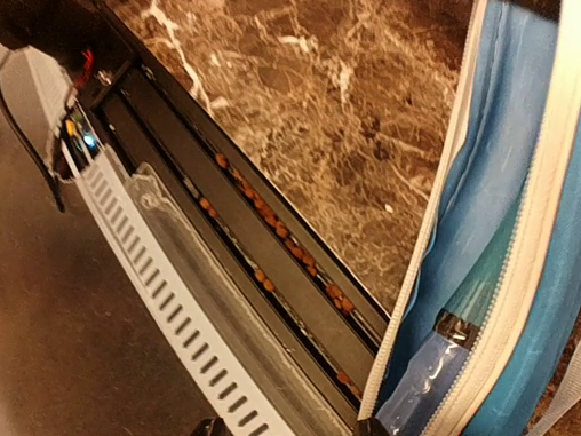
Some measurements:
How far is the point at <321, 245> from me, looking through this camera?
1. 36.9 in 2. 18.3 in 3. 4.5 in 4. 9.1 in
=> 4
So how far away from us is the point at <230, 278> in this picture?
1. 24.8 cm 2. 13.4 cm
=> 1
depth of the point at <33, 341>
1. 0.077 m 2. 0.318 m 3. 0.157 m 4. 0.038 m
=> 2
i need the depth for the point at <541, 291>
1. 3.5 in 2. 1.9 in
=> 1
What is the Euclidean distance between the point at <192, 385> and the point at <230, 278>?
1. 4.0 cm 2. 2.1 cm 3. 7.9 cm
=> 3
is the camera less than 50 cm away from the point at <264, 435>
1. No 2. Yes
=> 2
